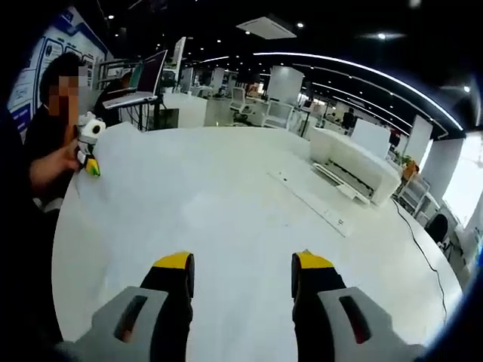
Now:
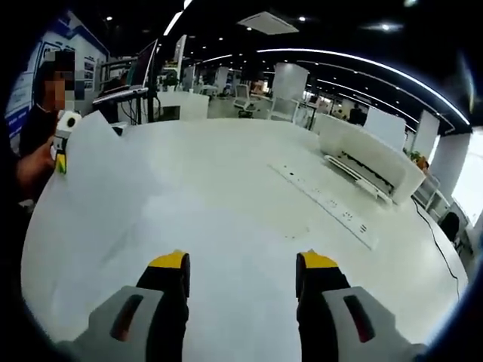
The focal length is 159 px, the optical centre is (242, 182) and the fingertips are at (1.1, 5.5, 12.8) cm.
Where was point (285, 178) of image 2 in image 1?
[279, 183]
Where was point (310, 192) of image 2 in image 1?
[301, 196]
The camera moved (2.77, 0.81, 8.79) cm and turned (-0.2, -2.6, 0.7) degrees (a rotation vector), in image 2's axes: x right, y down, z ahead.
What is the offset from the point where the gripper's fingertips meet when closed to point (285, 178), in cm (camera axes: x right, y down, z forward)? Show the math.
Match in image 1: (279, 183)
Lens distortion: small
Corrected for the turn = (279, 183) rotated by (0.2, 2.6, -0.7) degrees = (287, 182)
Parallax in y = 182 - 178 = 4 px, too small to triangulate
Estimated depth ~ 33.9 cm
Right of the camera ~ 9.5 cm
Down from the camera ~ -1.0 cm
Offset = (right, down, depth) - fingertips = (9.5, -1.0, 33.9) - (1.1, 5.5, 12.8) = (8.4, -6.5, 21.1) cm
Between the fingers? no
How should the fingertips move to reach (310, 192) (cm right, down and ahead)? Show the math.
Match in image 1: (301, 196)
Lens distortion: small
Corrected for the turn = (301, 196) rotated by (0.2, 2.6, -0.7) degrees = (310, 195)
Parallax in y = 195 - 192 = 3 px, too small to triangulate
Estimated depth ~ 30.6 cm
Right of the camera ~ 14.1 cm
Down from the camera ~ 2.0 cm
Offset = (right, down, depth) - fingertips = (14.1, 2.0, 30.6) - (1.1, 5.5, 12.8) = (13.0, -3.5, 17.8) cm
Between the fingers? no
